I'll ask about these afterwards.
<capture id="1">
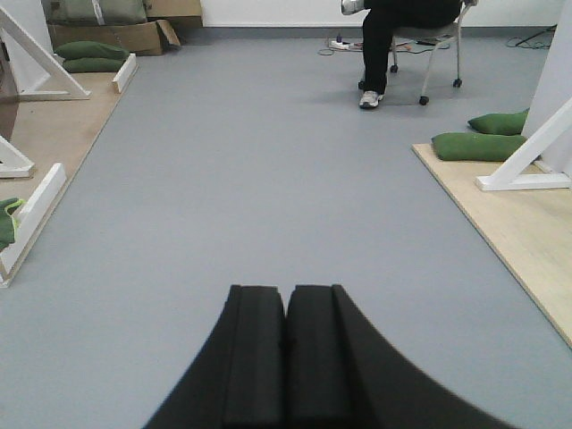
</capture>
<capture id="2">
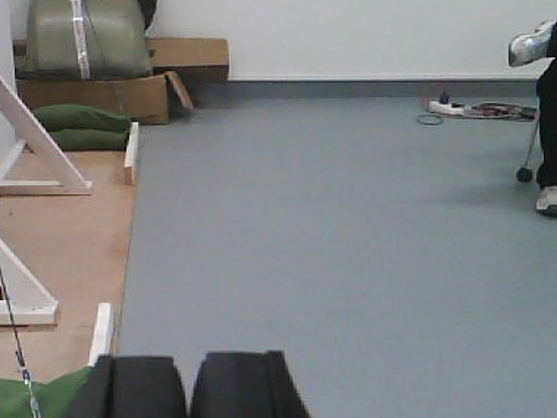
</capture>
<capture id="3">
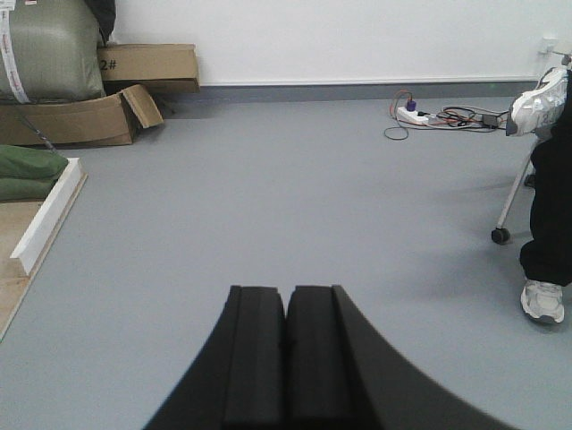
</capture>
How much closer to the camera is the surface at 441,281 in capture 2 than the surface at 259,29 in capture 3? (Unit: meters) 0.34 metres.
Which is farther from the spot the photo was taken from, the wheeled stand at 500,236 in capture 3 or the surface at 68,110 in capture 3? The surface at 68,110 in capture 3.
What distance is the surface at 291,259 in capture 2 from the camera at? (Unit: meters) About 2.28 metres.
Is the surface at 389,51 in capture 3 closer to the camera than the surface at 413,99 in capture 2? Yes.
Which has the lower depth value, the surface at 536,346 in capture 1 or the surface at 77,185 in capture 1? The surface at 536,346 in capture 1.
